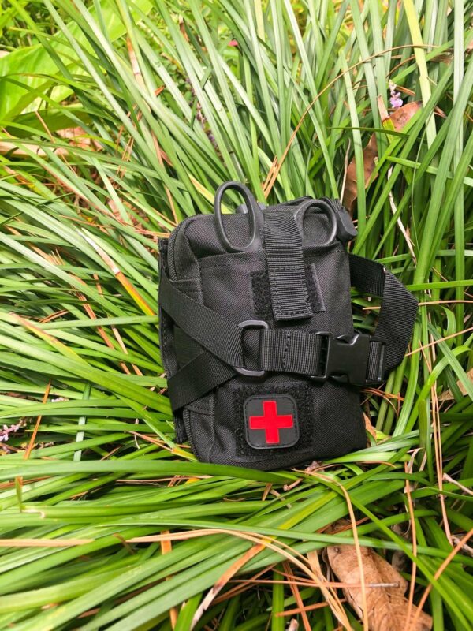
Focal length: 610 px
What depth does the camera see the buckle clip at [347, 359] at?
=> around 42.7cm
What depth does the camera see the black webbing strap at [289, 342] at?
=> around 41.3cm
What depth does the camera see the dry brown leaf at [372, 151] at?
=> around 50.0cm
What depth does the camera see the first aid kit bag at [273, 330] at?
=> around 41.2cm
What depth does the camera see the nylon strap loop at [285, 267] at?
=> around 41.3cm
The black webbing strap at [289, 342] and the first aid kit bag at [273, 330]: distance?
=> around 1.4cm
